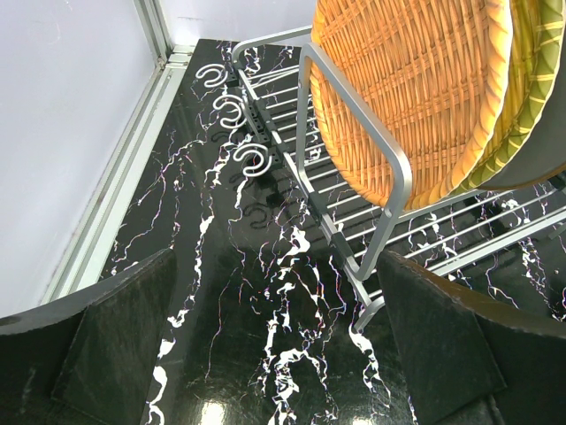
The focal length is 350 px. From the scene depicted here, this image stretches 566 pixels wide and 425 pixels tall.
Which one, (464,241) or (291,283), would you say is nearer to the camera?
(291,283)

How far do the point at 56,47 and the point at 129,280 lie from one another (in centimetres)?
45.9

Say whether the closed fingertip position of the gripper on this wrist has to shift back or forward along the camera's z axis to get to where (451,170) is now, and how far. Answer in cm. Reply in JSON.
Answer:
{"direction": "forward", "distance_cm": 3.8}

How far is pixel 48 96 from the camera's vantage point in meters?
0.419

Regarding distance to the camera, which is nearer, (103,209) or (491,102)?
(491,102)

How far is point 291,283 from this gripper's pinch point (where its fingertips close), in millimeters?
273

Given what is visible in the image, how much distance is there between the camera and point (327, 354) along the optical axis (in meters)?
0.375

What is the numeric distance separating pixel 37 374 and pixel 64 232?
0.487 metres

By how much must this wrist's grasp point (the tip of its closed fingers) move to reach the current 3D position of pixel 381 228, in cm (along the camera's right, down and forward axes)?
(7.2, -1.0, 9.9)

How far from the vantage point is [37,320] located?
2.89 inches

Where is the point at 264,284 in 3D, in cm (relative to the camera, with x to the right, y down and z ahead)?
(-2.3, 8.3, 41.4)

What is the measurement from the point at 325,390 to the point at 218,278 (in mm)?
172

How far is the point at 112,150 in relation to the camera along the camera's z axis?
0.563 meters

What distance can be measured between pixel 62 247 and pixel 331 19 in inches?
17.56

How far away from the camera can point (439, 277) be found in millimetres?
110

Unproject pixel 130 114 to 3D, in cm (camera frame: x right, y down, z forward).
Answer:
(-27.1, -17.8, 60.4)

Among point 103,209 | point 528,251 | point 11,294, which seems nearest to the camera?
point 11,294

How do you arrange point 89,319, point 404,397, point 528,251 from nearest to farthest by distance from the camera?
point 89,319, point 404,397, point 528,251

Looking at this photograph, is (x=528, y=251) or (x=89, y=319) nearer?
(x=89, y=319)

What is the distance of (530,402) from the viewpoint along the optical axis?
0.210 ft

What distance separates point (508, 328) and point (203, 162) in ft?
1.575

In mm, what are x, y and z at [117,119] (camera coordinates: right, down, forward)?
(-277, -159, 568)

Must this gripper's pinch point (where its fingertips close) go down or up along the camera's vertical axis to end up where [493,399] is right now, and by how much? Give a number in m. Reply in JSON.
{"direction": "down", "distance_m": 0.020}

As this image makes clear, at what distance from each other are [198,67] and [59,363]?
0.634 metres

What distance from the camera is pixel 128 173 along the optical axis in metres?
0.504

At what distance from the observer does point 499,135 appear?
187 mm

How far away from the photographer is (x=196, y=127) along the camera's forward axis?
21.42 inches
